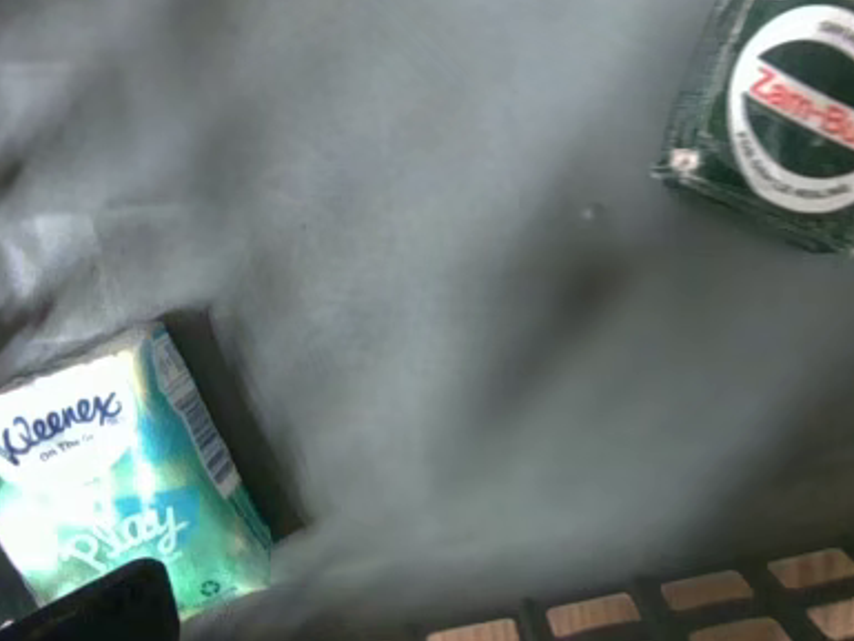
the green packet near <87, 451> lateral side: Left
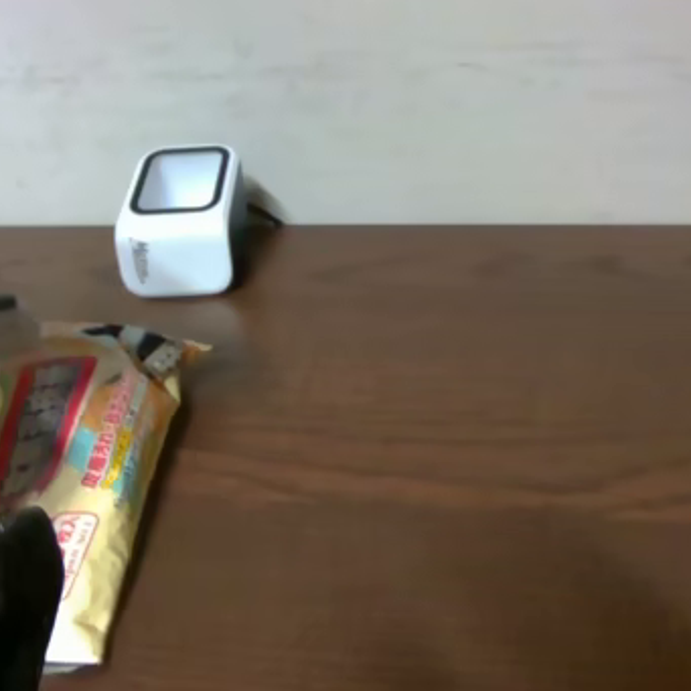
the orange-printed packet lateral side: Left
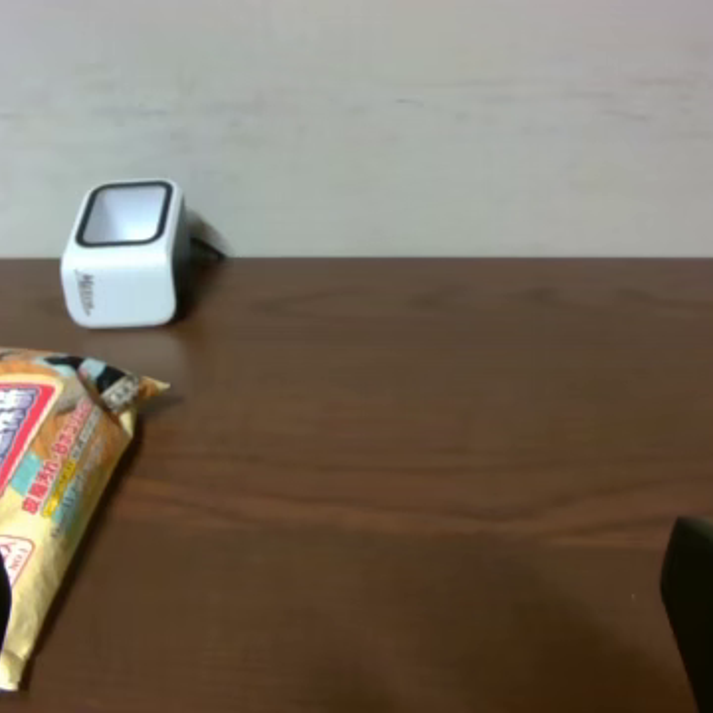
the orange-printed packet lateral side: Left
